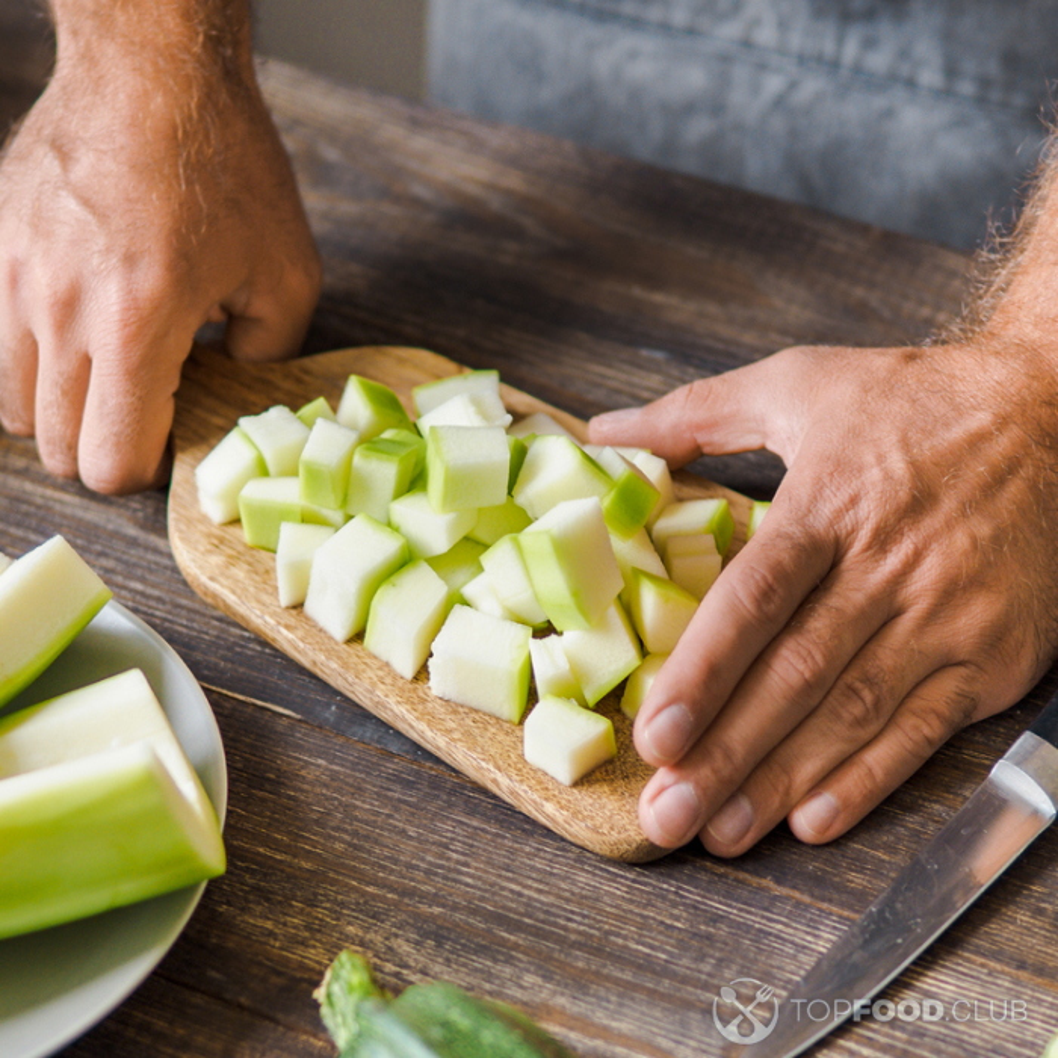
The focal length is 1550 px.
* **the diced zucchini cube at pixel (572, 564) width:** 1 inch.
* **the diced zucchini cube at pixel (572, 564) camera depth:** 17 inches.
